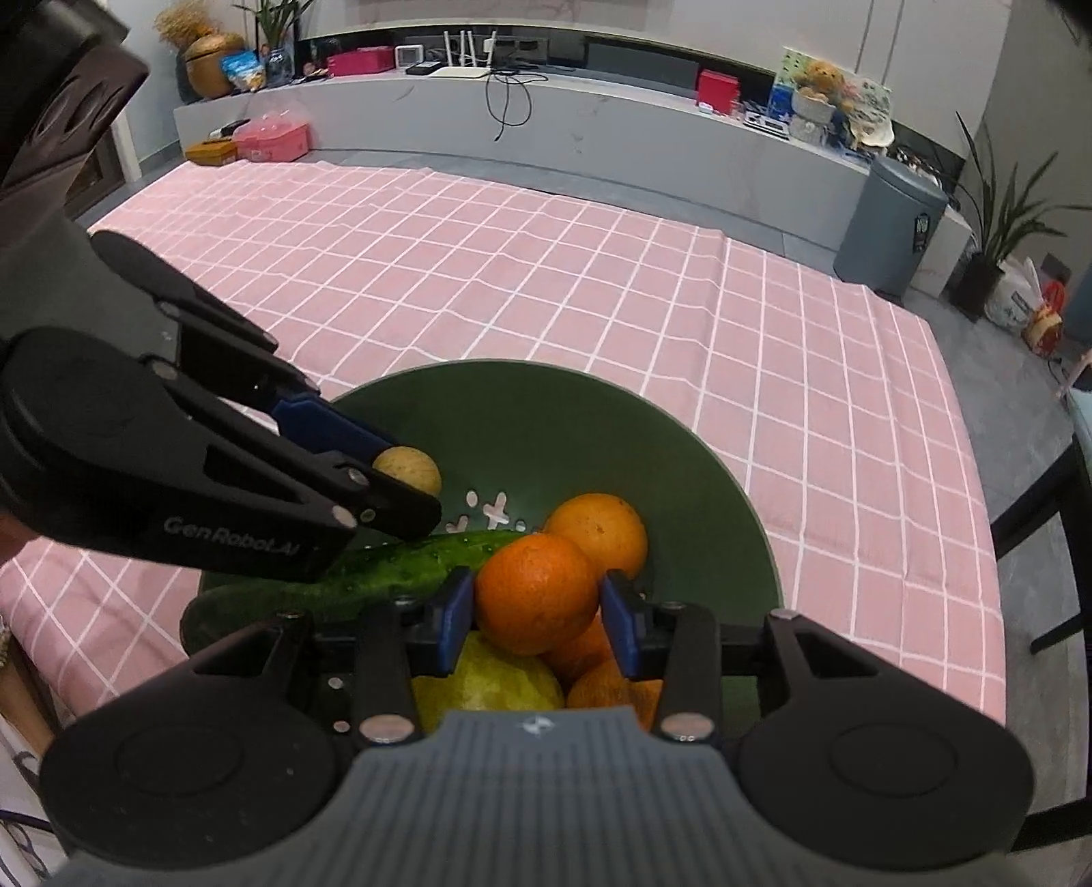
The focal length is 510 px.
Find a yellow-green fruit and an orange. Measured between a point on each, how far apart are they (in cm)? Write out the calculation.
Yellow-green fruit: at (411, 466), depth ≈ 18.4 cm
Orange: at (536, 595), depth ≈ 13.4 cm
Difference in the image plane ≈ 5.7 cm
Depth difference = 18.4 - 13.4 = 5.0 cm
Distance = √(difference in the image plane² + depth difference²) = √(5.7² + 5.0²) = 7.6 cm
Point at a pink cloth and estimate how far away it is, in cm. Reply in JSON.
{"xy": [820, 392], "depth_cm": 33.8}
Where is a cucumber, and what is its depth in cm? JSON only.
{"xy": [403, 568], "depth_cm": 16.8}
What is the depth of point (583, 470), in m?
0.236
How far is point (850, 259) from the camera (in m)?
1.225
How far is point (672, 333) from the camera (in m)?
0.364
